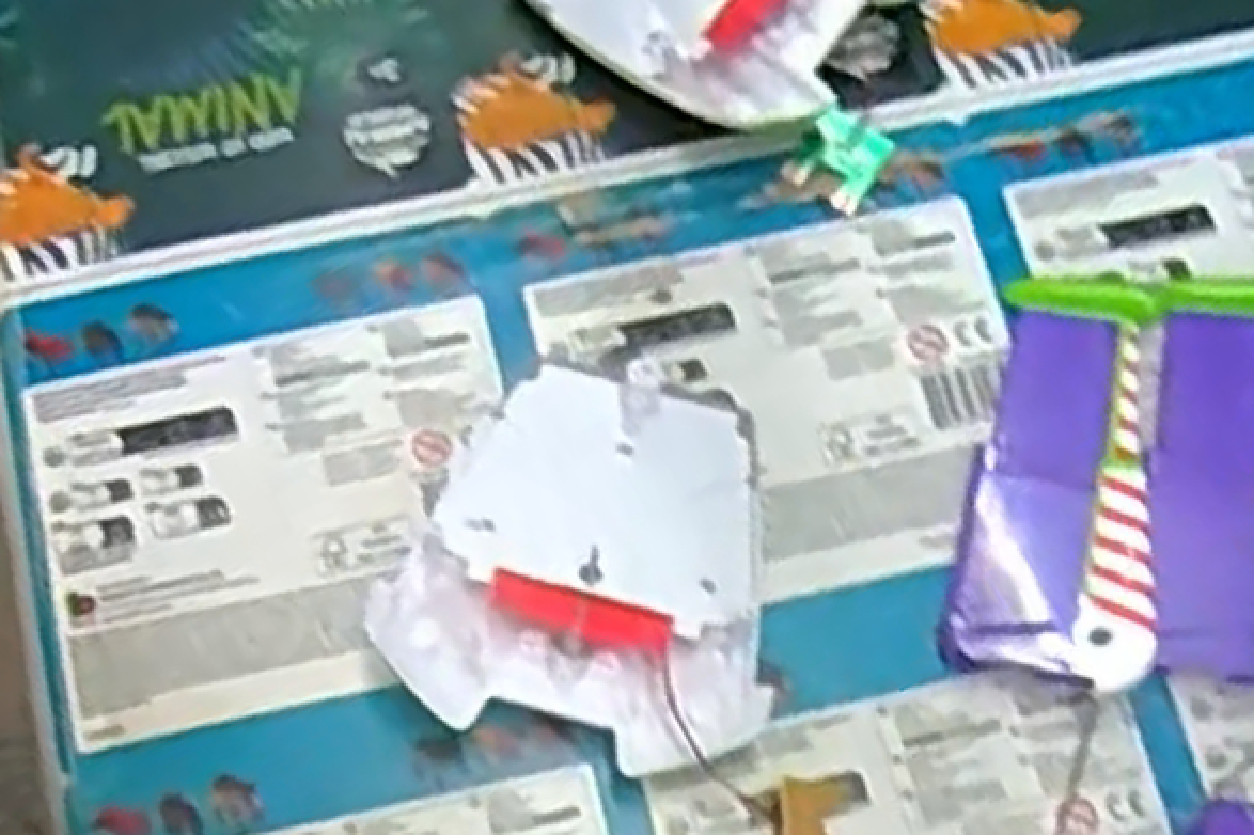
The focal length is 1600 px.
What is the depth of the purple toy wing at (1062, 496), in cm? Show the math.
Endpoints: (1107, 309), (1038, 678)
Real size ≈ 10.5 cm
Size in pixels = sqrt((1107 - 1038)^2 + (678 - 309)^2) = 375 px
Depth = focal length * real size / size in pixels = 1600 * 10.5 / 375 = 44.8 cm
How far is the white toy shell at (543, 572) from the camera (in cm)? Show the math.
Endpoints: (635, 375), (635, 779)
Real size ≈ 11.0 cm
Size in pixels = 779 - 375 = 404 px
Depth = focal length * real size / size in pixels = 1600 * 11.0 / 404 = 43.6 cm
